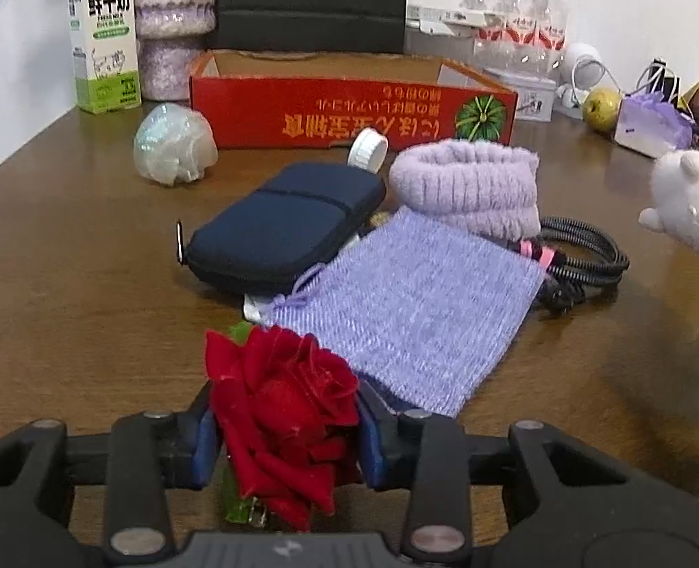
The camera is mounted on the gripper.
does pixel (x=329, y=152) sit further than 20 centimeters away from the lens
yep
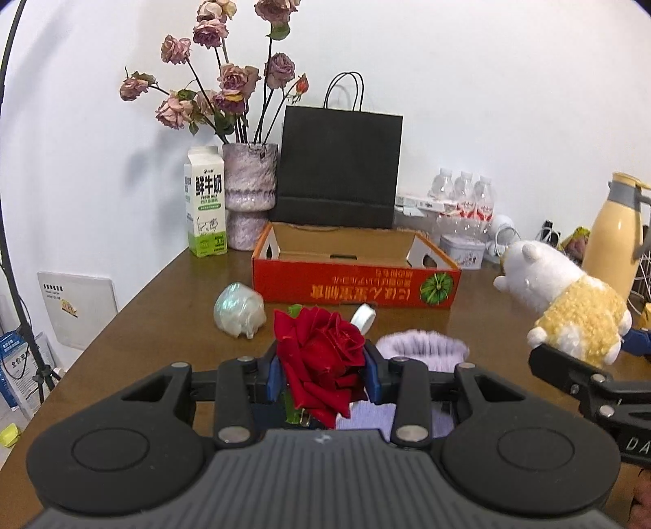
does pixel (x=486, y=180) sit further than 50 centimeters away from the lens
yep
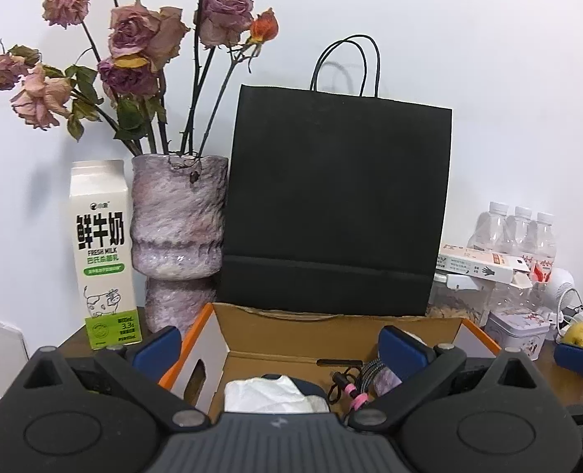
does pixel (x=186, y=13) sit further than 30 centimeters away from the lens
yep
